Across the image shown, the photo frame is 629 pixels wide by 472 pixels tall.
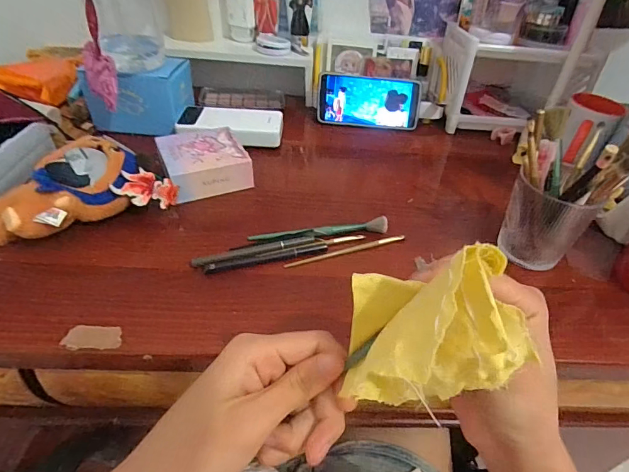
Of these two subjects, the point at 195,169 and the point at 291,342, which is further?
the point at 195,169

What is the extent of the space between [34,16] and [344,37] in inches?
22.93

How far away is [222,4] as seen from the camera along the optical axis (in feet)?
2.199

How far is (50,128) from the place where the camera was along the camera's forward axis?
526 millimetres

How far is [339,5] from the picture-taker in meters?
0.665

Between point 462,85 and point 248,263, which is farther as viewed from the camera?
point 462,85

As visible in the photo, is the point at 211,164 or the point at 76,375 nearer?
the point at 76,375

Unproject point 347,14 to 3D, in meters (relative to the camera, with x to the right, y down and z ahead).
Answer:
(0.060, -0.385, 0.674)

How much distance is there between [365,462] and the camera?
1.606 feet

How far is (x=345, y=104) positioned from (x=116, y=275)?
426 mm

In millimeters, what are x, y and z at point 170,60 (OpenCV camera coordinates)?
(-195, -243, 563)

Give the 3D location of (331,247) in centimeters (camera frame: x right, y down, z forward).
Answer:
(2.0, 1.3, 42.5)

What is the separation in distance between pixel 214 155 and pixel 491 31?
0.453 m

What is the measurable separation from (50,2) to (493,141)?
2.850 feet

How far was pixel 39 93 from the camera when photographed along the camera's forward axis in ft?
1.879

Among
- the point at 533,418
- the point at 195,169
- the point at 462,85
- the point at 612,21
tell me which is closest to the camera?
the point at 533,418

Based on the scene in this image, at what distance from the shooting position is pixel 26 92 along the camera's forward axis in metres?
0.581

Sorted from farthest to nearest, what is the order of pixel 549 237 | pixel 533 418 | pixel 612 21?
1. pixel 612 21
2. pixel 549 237
3. pixel 533 418

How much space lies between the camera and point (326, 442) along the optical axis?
0.650 ft

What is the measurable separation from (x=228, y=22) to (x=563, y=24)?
55.5 cm

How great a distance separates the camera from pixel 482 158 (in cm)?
65.5

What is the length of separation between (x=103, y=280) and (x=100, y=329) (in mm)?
50

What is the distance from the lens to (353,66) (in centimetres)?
70.9
